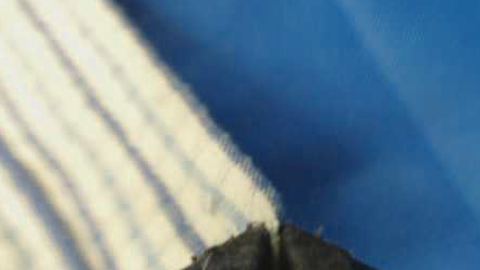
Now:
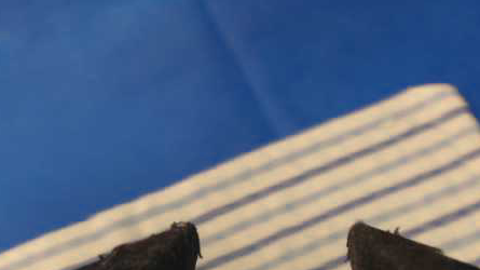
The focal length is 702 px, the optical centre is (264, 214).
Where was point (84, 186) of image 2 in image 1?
out of view
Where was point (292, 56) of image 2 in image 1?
out of view
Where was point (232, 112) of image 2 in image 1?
out of view
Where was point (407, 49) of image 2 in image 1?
out of view
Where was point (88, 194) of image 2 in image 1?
out of view
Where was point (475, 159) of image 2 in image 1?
out of view
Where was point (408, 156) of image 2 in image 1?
out of view
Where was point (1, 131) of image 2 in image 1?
out of view
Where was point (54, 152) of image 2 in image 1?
out of view
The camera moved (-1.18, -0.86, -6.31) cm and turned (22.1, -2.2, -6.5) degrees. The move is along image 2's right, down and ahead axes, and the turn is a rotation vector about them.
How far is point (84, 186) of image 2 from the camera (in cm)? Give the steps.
Same point in image 1: out of view, so can't triangulate
Estimated depth ~ 38.7 cm
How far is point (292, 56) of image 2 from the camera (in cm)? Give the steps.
Same point in image 1: out of view, so can't triangulate
Estimated depth ~ 42.9 cm
